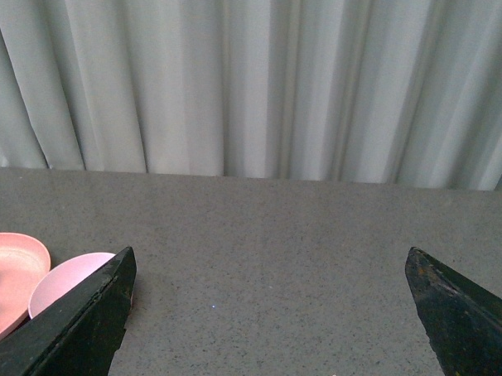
Distance the end effector must still advance to come level with the plate @ [68, 274], in mm? Answer: 241
Homework: given the wrist camera view, must the robot's hand move up or down to point directly at the plate @ [68, 274]? Answer: down
The gripper must shift which way to line up with the plate @ [68, 274], left or right? Answer: left
